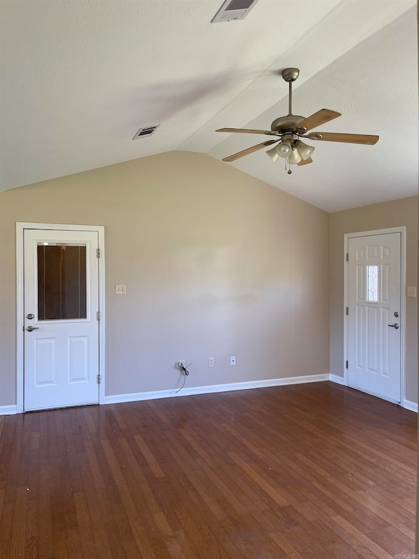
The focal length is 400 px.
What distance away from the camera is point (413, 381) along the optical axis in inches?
176

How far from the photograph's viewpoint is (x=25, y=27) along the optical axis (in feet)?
5.39

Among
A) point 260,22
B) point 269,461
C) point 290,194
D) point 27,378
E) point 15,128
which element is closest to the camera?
point 260,22

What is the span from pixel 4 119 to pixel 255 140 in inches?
98.4

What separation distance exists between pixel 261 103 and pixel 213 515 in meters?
3.19

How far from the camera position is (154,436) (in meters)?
3.73

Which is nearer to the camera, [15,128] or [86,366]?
[15,128]

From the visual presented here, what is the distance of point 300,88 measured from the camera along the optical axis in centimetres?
316

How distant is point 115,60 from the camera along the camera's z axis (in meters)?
2.11

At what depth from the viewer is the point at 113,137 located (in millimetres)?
3516

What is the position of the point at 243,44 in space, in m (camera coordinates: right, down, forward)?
(0.21, -1.41, 2.37)

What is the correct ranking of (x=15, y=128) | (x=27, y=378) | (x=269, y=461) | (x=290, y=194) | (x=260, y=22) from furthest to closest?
(x=290, y=194), (x=27, y=378), (x=269, y=461), (x=15, y=128), (x=260, y=22)

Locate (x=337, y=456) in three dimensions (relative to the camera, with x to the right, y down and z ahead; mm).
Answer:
(1072, 1480, 3314)

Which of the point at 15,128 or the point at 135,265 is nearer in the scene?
the point at 15,128

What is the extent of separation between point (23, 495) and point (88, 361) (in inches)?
77.2

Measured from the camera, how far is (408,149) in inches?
142

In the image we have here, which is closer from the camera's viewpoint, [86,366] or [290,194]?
[86,366]

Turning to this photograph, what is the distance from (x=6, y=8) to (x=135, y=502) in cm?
277

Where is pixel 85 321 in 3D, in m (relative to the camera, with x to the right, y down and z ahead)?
(-1.44, 0.49, 4.59)

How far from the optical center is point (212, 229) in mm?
5133

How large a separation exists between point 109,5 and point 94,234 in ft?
10.3

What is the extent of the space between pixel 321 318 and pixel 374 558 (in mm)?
3817

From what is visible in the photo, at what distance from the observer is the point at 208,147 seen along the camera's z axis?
4.82m
